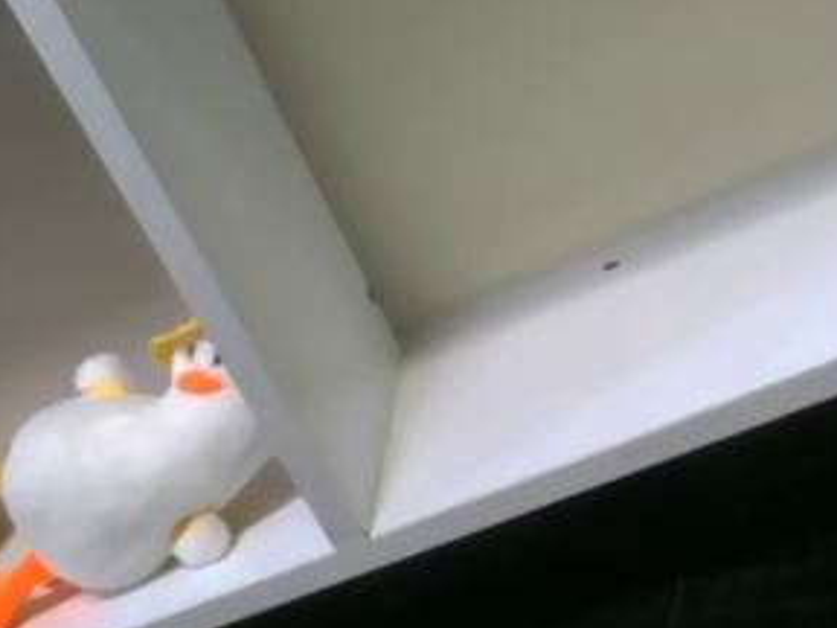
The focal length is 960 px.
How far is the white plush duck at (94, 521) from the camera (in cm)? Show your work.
True size ≈ 7.4 cm
Opposite edges: (50, 406), (120, 587)
Size in the image = sqrt((120 - 50)^2 + (587 - 406)^2) = 194 px
Depth = focal length * true size / size in the image = 960 * 7.4 / 194 = 36.6 cm
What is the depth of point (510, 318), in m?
0.450
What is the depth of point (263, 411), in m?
0.303
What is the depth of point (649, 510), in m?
0.426
